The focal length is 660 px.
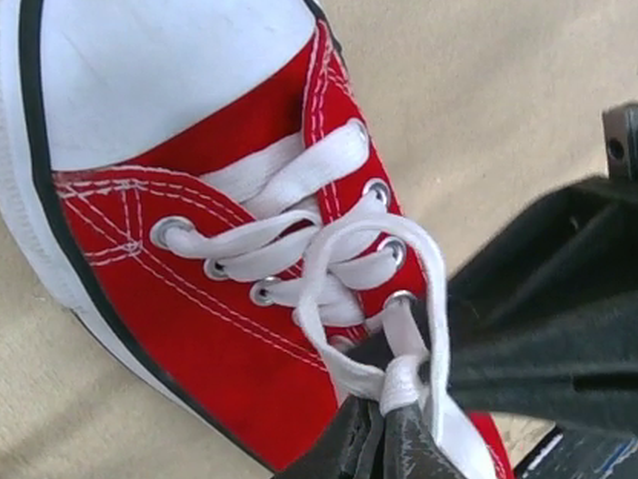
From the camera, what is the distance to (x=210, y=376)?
17.8 centimetres

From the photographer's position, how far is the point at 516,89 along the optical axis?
26.1 cm

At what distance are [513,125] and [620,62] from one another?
7.8cm

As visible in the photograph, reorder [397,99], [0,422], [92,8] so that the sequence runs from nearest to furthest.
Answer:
[92,8]
[0,422]
[397,99]

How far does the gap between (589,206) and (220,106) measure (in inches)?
3.69

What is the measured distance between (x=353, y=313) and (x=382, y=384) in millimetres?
39

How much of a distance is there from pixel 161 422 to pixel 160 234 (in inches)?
3.13

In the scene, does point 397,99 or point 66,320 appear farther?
point 397,99

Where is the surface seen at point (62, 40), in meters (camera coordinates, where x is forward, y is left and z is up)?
(0.130, 0.045, 0.035)

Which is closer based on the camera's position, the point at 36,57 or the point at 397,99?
the point at 36,57

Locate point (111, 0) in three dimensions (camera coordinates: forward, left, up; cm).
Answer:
(13.0, 3.7, 4.3)

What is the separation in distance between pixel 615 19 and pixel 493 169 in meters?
0.097

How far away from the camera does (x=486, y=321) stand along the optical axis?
15.0 centimetres

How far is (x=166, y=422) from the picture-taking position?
207 mm

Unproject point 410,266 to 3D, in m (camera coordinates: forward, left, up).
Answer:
(0.173, -0.024, -0.007)

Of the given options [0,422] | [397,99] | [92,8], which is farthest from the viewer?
[397,99]

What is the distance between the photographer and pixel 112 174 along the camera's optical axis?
0.143m

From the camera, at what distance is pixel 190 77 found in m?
0.140

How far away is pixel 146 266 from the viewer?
0.514 feet

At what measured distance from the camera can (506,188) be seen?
0.272m

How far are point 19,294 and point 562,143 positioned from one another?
0.725 feet

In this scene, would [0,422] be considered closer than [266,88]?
No

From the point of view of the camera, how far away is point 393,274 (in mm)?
172
